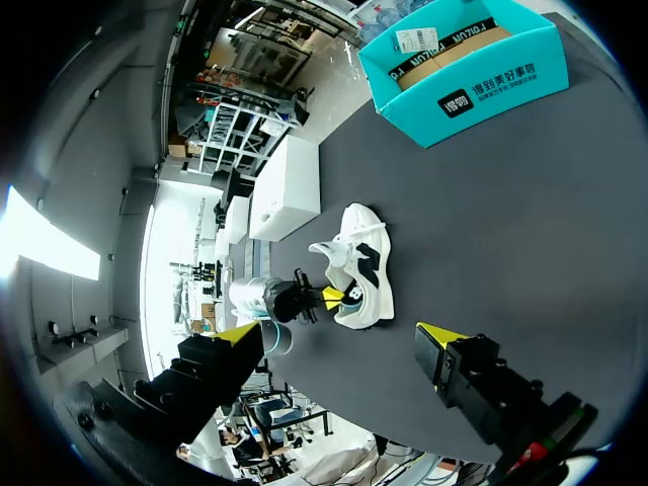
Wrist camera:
The range from the camera to the white-and-black shoe seen at x=363, y=261 is 429 millimeters.
The distance separating the white-and-black shoe seen at x=363, y=261 and the white box seen at x=286, y=186 is roughly 368 millimeters.
The spot at pixel x=171, y=299 and the dark table seen at x=486, y=203 differ in depth, and the closer of them is the dark table seen at x=486, y=203.
Of the two, the white box seen at x=286, y=186 and the spot at pixel x=327, y=414, the farther is the spot at pixel x=327, y=414.
Seen from the camera, the spot at pixel x=474, y=302 lies at a depth of 302 millimeters.
